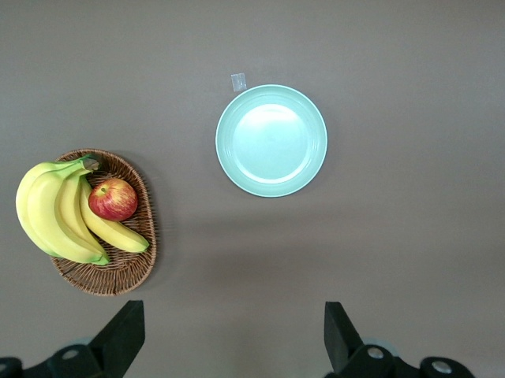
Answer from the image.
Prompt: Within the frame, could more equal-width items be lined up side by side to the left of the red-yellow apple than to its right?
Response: no

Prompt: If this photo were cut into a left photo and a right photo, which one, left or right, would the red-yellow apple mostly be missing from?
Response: right

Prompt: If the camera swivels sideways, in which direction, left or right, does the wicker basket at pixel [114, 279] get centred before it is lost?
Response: left

